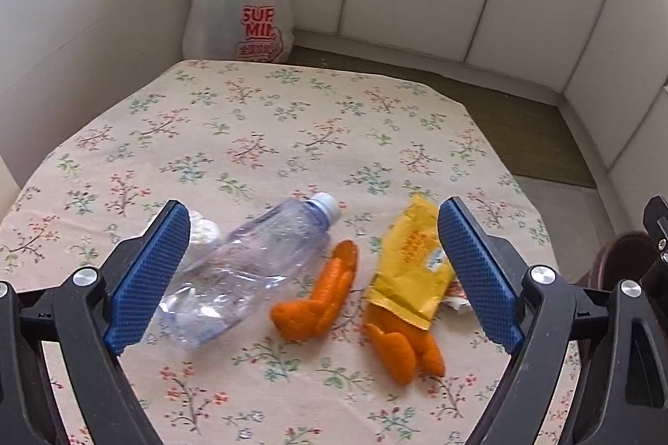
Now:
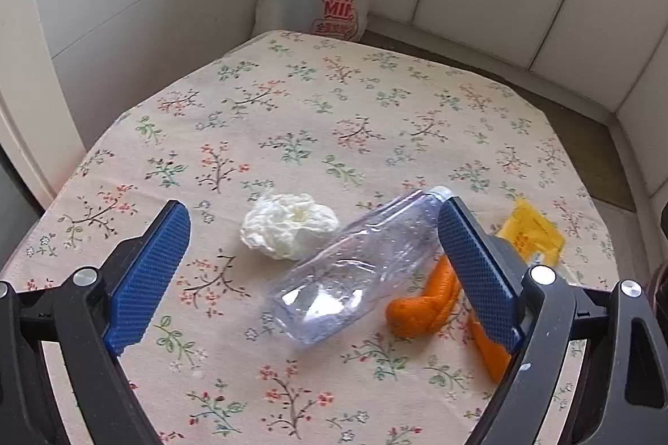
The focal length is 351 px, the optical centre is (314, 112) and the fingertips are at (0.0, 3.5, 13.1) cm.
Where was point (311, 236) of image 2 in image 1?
[193, 249]
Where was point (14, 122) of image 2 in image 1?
out of view
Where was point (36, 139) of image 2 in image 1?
out of view
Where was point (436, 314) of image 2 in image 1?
[318, 317]
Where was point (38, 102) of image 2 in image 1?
out of view
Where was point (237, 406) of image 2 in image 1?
[143, 403]
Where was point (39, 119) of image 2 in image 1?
out of view
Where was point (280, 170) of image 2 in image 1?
[177, 191]
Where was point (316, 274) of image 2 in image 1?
[192, 282]
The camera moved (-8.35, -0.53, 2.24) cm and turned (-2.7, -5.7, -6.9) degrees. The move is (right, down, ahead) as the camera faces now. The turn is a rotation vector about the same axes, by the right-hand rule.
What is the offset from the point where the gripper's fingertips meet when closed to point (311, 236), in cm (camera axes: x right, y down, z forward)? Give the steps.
Match in image 1: (193, 249)
Lens distortion: too large to triangulate
Depth ≈ 25.3 cm
Right of the camera ≈ -0.2 cm
Down from the camera ≈ 9.4 cm
From the fingertips = (right, down, depth) - fingertips = (-0.2, 9.4, 25.3) - (0.0, 3.5, 13.1) = (-0.2, 5.9, 12.2) cm
Between the fingers? no
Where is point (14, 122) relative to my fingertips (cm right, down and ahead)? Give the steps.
Match in image 1: out of view, so can't triangulate
Depth ≈ 20.6 cm
Right of the camera ≈ -24.4 cm
Down from the camera ≈ 0.8 cm
From the fingertips = (right, down, depth) - fingertips = (-24.4, 0.8, 20.6) - (0.0, 3.5, 13.1) = (-24.4, -2.7, 7.5) cm
Between the fingers? no
